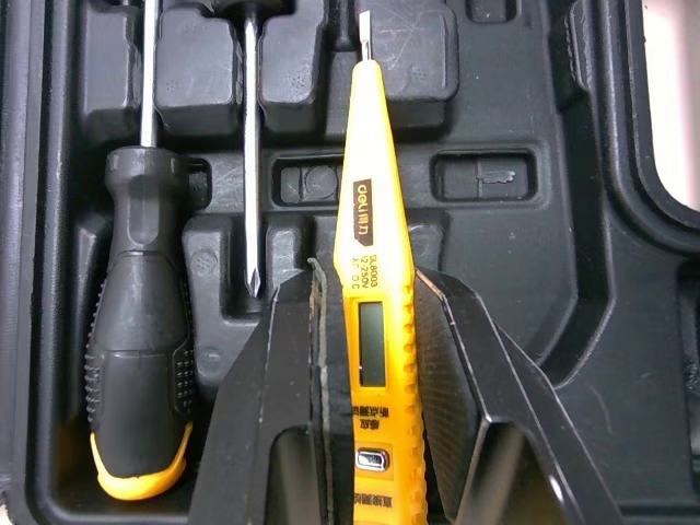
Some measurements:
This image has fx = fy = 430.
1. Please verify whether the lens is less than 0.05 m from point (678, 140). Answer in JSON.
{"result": false}
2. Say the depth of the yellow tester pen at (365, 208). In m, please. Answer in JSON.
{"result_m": 0.099}
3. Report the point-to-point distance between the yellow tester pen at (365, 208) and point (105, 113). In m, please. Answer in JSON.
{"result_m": 0.072}
